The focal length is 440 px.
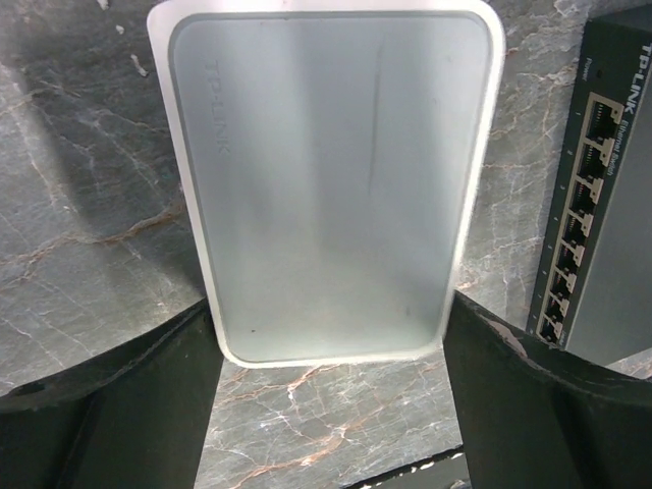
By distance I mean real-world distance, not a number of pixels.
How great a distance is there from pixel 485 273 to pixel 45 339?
163 millimetres

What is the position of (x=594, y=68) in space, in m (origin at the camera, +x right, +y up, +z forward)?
(0.083, 0.054, 0.132)

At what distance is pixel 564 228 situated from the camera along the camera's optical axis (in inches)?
6.56

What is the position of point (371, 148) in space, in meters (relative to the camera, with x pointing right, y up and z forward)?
(0.011, 0.023, 0.104)

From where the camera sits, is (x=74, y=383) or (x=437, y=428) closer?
(x=74, y=383)

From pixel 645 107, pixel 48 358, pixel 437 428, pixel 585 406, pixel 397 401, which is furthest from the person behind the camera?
pixel 437 428

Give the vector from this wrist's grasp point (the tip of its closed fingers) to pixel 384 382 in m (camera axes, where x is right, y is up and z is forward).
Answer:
(0.026, -0.047, 0.060)

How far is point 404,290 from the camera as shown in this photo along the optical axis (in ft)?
0.42

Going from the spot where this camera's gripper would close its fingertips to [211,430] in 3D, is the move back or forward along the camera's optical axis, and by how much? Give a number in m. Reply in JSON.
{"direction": "forward", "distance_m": 0.042}

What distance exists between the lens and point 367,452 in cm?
24.4

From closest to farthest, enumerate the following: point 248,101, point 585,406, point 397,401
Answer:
point 585,406 < point 248,101 < point 397,401

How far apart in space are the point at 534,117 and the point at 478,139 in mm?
54

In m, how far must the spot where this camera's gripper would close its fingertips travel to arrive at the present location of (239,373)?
0.05

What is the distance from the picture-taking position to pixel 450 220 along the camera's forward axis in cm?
11.7

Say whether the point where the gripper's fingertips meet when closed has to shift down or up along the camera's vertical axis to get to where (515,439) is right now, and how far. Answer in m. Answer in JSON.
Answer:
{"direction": "down", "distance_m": 0.020}

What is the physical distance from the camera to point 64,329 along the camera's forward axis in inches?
5.50

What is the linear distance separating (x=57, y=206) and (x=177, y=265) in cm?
3.7

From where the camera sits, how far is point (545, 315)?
0.20 meters

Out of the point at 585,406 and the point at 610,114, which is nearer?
the point at 585,406

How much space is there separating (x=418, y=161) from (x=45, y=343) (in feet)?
0.42

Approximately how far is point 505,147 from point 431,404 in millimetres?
146

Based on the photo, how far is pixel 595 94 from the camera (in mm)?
135

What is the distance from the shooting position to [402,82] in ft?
0.32

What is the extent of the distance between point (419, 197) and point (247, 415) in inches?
5.18

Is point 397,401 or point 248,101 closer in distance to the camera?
point 248,101

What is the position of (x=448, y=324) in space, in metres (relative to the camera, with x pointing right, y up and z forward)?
(0.038, -0.025, 0.135)

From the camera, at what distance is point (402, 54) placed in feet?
0.30
